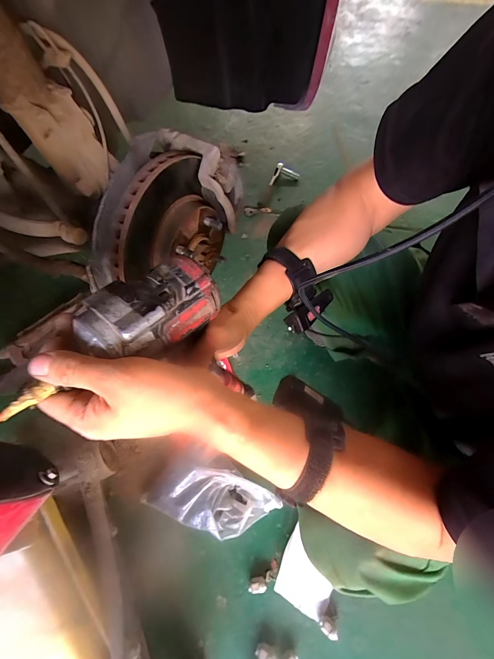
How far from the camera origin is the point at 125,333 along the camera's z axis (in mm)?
206

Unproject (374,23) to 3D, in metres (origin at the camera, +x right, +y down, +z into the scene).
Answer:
(0.609, -1.452, 1.439)

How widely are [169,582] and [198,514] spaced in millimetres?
134

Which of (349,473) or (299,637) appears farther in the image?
(299,637)

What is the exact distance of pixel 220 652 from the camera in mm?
481

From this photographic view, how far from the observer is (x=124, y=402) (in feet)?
0.62

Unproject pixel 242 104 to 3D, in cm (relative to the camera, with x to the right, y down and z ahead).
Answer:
(-1.0, -49.1, 65.8)

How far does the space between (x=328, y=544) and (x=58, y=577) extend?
0.39m

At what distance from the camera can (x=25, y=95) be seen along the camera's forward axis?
1.116 feet

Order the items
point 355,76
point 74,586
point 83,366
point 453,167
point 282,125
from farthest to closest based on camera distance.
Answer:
1. point 355,76
2. point 282,125
3. point 74,586
4. point 453,167
5. point 83,366

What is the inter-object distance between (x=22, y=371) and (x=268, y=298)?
70.5 centimetres

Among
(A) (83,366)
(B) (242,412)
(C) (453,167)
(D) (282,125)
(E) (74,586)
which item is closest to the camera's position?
(A) (83,366)

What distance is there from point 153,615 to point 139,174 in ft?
2.35

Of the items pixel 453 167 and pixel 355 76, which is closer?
pixel 453 167

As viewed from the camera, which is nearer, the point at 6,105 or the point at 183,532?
the point at 6,105

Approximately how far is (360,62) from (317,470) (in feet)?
5.76

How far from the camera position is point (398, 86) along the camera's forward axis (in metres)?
1.15

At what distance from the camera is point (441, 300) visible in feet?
0.92

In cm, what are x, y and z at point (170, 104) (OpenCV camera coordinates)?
(-23.0, -67.6, 90.9)

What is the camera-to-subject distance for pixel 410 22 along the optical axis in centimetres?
139.2

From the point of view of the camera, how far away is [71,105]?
0.36m

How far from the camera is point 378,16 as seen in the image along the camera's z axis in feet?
4.81

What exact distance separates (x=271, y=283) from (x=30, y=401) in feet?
0.82
